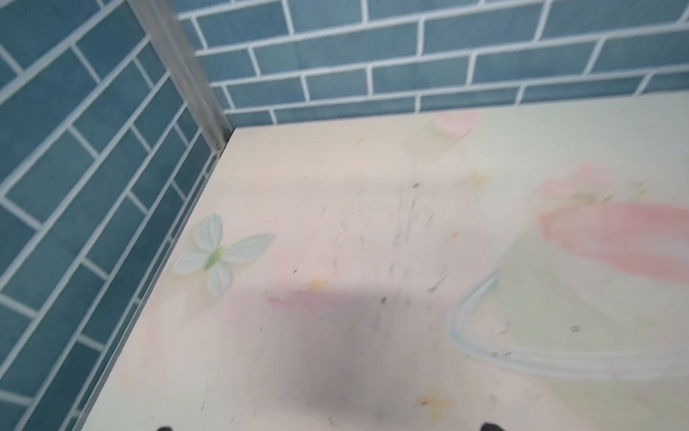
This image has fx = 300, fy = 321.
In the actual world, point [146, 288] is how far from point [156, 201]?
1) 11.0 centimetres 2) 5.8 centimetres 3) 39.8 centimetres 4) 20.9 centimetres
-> 1
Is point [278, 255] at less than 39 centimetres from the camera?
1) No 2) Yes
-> 2
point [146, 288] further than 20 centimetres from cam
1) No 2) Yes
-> 2
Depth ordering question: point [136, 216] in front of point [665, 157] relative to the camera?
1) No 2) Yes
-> 1
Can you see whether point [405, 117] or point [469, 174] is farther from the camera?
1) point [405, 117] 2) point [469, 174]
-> 1
